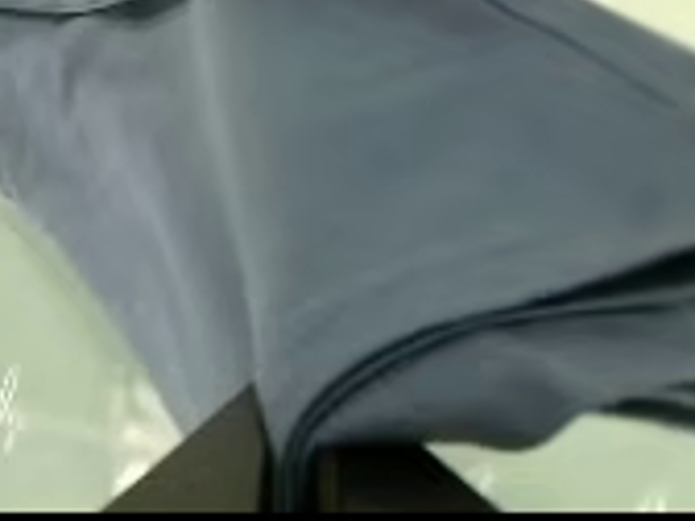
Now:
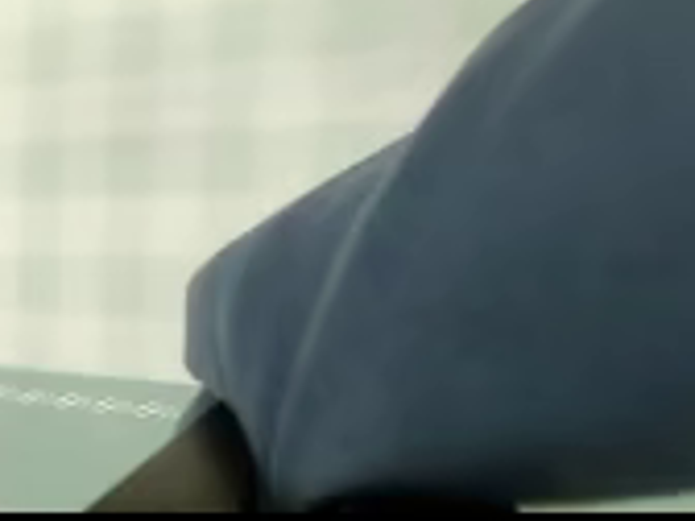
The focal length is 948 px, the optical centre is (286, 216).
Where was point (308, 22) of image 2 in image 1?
out of view
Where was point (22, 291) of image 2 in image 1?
out of view
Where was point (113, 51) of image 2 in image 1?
out of view
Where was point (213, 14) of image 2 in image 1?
out of view
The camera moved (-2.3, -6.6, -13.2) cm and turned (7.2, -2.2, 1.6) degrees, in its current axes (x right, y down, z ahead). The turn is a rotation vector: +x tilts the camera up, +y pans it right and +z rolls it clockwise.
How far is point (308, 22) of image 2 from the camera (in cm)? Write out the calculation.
Same point in image 1: out of view, so can't triangulate
Depth by eye ≈ 56.1 cm
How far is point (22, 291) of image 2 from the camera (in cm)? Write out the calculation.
Same point in image 1: out of view, so can't triangulate
Depth by eye ≈ 67.6 cm
